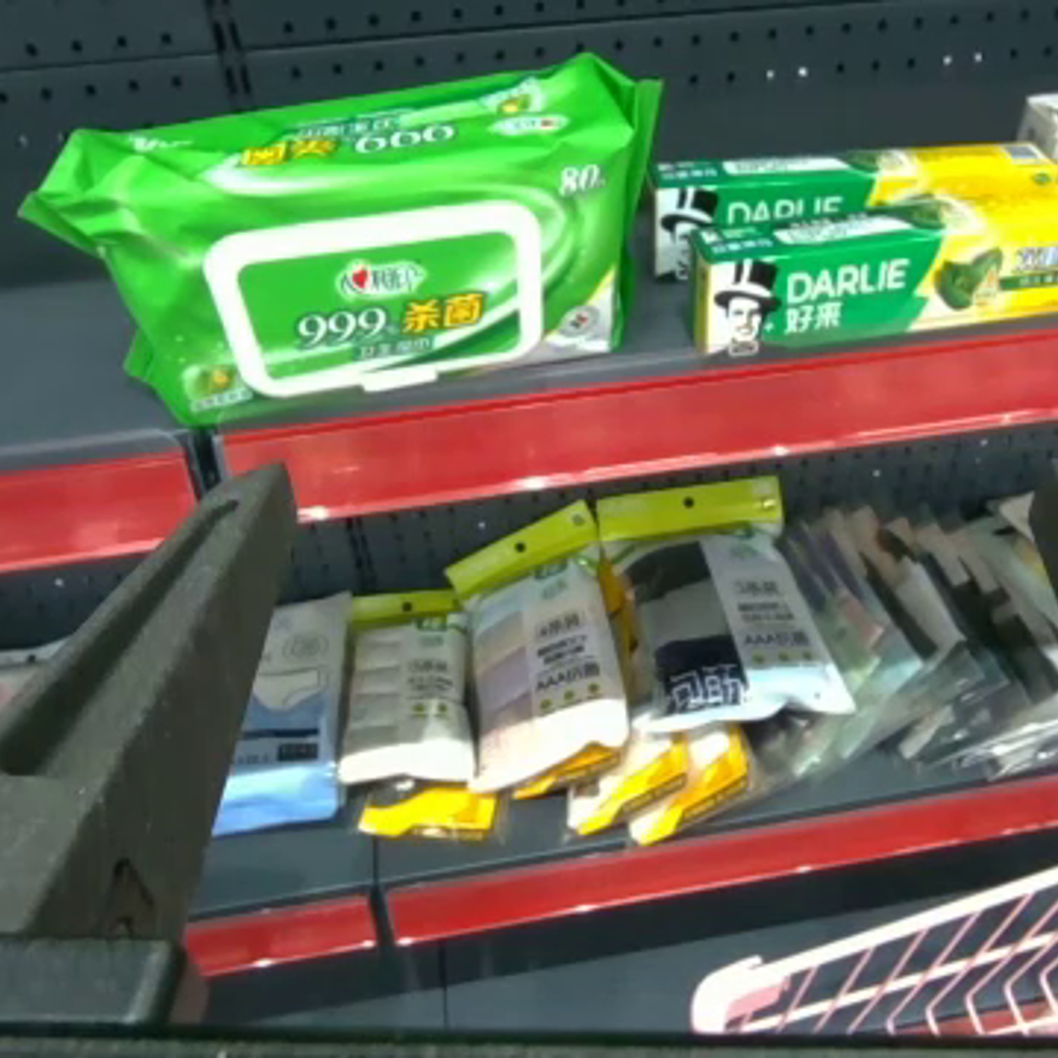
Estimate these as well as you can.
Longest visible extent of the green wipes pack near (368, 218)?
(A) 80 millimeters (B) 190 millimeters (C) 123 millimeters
B
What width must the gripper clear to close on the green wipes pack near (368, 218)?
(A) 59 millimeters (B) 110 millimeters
B
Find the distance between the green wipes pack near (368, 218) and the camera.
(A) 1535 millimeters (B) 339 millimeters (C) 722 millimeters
B
